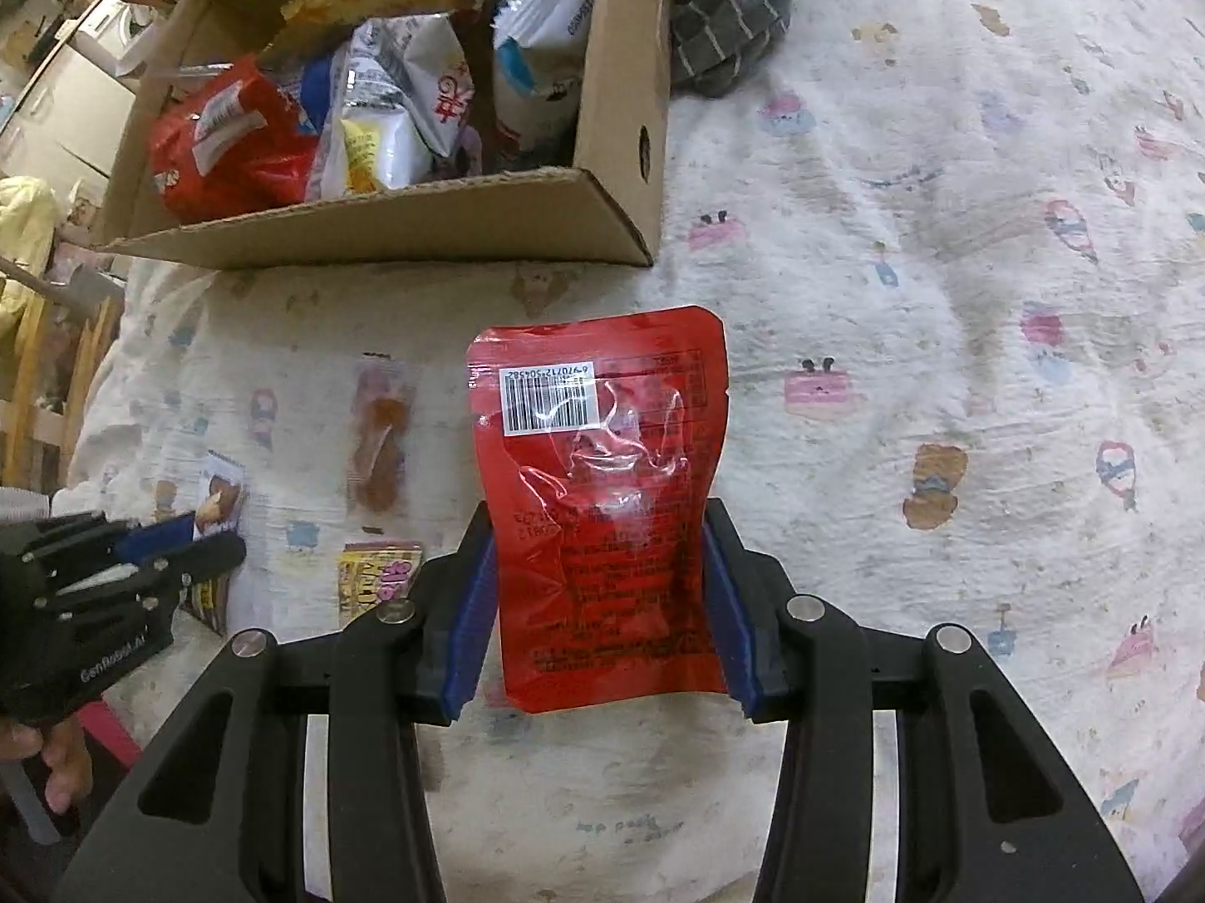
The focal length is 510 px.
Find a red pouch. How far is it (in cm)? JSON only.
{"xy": [609, 480], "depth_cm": 10.6}
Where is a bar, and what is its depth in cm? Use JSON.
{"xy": [219, 488], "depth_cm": 20.2}
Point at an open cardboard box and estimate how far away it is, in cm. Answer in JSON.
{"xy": [472, 223], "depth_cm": 14.0}
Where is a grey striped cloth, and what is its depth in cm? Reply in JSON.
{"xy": [734, 15], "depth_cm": 16.9}
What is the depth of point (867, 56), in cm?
17.8
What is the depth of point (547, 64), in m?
0.122
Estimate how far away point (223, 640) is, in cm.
17.6
